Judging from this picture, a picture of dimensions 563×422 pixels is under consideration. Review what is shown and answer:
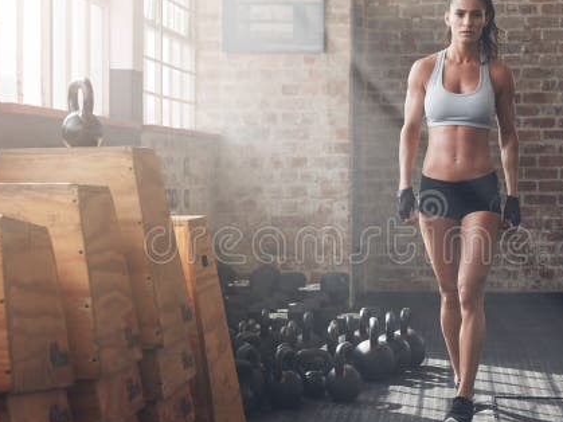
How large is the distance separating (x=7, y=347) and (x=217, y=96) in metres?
5.44

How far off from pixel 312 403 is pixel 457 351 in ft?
2.36

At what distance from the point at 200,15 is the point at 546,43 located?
2.94m

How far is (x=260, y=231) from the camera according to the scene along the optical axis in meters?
7.63

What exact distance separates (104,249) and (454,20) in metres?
1.90

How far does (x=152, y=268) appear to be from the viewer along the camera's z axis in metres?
3.19

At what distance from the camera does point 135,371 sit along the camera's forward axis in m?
3.04

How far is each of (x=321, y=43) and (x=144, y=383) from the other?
4.82 m

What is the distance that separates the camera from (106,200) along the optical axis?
9.85 ft

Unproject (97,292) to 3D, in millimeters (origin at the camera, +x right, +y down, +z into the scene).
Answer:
(-508, 226, 2827)

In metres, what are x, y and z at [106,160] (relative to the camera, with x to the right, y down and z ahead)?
(-0.56, -0.16, 3.28)

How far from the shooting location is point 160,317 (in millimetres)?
3187

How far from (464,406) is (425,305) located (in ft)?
13.0

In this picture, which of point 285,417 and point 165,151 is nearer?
point 285,417

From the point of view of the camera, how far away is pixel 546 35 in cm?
843

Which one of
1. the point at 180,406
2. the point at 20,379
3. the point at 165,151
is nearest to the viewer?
the point at 20,379

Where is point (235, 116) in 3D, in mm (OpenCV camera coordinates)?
(-343, -716, 7667)

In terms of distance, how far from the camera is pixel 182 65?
24.3 feet

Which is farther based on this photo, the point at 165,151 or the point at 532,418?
the point at 165,151

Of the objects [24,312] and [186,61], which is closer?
[24,312]

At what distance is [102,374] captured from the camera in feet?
9.03

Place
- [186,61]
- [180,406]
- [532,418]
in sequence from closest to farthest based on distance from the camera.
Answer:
[180,406] → [532,418] → [186,61]

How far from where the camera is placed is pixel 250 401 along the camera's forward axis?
4.34 meters
